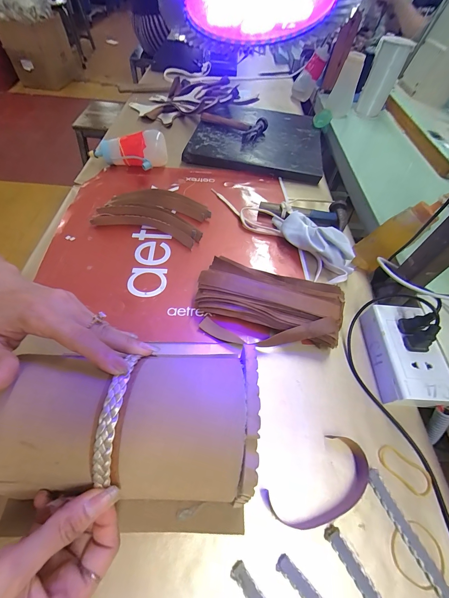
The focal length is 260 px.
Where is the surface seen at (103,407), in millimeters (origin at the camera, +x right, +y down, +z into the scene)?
(-82, 74, 174)

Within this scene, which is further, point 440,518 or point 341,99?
point 341,99

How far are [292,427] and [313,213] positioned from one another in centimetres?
36.1

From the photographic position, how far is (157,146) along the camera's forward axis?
0.526 metres

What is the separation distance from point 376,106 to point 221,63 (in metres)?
0.528

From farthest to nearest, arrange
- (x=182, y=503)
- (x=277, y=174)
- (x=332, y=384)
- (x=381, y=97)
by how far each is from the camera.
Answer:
(x=381, y=97), (x=277, y=174), (x=332, y=384), (x=182, y=503)

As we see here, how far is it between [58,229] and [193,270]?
23.4 centimetres

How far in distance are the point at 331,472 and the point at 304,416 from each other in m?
0.056

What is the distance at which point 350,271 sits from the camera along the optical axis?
0.395 meters

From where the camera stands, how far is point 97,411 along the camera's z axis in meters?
0.174

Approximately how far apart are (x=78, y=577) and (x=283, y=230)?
1.451 ft

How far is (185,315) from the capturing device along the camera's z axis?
0.351 m

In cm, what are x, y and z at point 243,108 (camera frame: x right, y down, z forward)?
(5.3, -54.2, 72.9)

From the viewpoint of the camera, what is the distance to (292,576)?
21.4cm

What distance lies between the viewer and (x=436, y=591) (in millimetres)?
218

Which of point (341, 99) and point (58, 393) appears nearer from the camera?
point (58, 393)

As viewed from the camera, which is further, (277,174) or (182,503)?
(277,174)

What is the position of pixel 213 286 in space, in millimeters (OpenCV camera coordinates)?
(-14, -16, 335)

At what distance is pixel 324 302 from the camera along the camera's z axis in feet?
1.060

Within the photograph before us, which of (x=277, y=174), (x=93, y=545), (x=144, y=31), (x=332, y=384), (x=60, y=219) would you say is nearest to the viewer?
(x=93, y=545)

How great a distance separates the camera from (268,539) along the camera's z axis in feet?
0.756

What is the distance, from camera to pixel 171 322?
346mm

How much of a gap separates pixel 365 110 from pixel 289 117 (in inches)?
9.04
